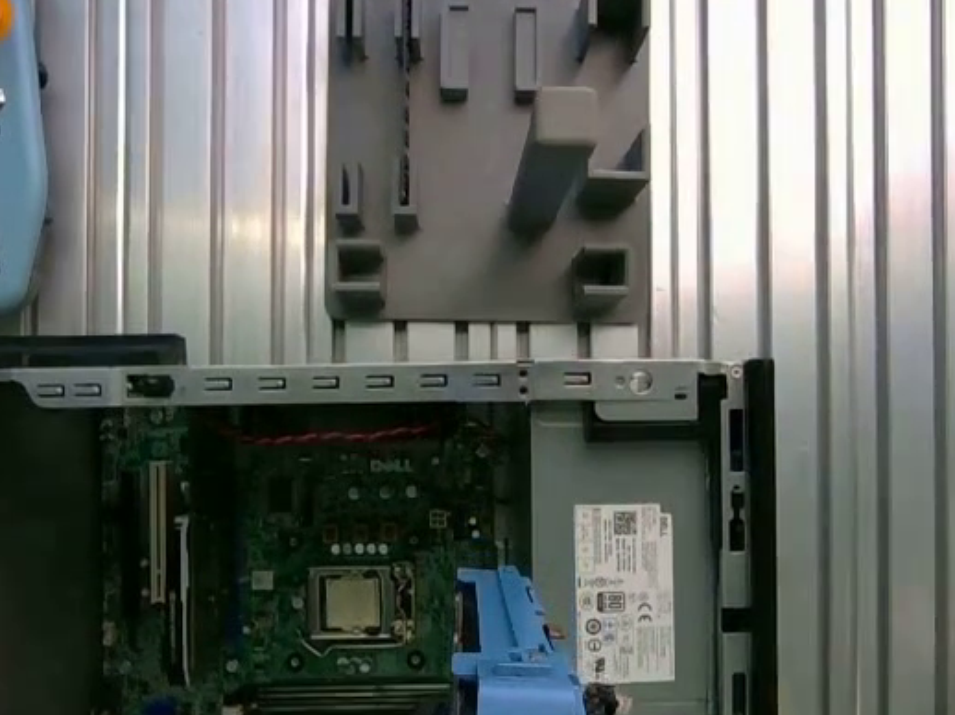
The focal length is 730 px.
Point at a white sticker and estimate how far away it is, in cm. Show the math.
Pixel: (622, 540)
Edges: (623, 505), (625, 682)
Apparent size = sqrt((625 - 623)^2 + (682 - 505)^2) = 177 px
Actual size: about 7.7 cm
Depth = focal length * actual size / apparent size = 730 * 7.7 / 177 = 31.8 cm
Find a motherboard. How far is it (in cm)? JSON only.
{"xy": [286, 550], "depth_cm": 45.2}
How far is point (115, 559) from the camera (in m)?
0.448
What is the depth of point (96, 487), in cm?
44.8
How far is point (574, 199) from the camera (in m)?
0.467
